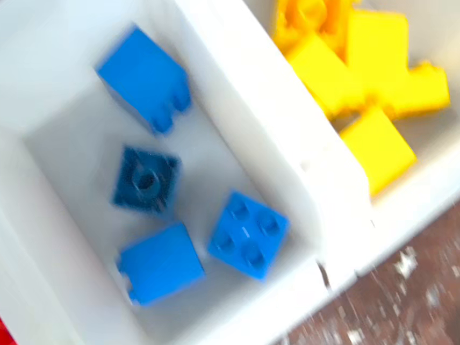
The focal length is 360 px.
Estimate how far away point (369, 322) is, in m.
0.212
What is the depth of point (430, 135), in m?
0.216
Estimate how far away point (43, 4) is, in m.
0.150
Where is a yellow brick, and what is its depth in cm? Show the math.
Pixel: (373, 140)
Edges: (355, 122), (396, 178)
Size in pixels = sqrt((396 - 355)^2 + (178 - 122)^2) = 69 px
Physical size ≈ 3.4 cm
Distance from the camera = focal length * physical size / size in pixels = 360 * 3.4 / 69 = 17.7 cm
